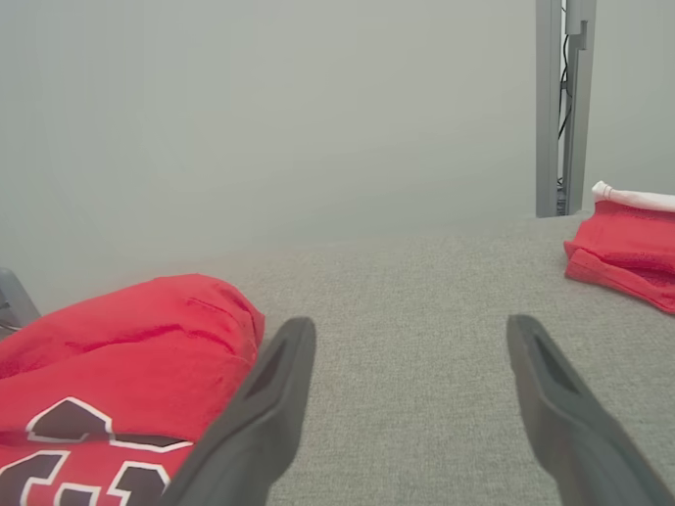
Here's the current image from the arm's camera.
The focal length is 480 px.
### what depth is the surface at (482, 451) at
0.206 m

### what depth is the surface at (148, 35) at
0.665 m

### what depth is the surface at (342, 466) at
0.218 m

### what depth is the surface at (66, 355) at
0.279 m

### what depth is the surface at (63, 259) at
0.864 m

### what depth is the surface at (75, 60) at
0.696 m

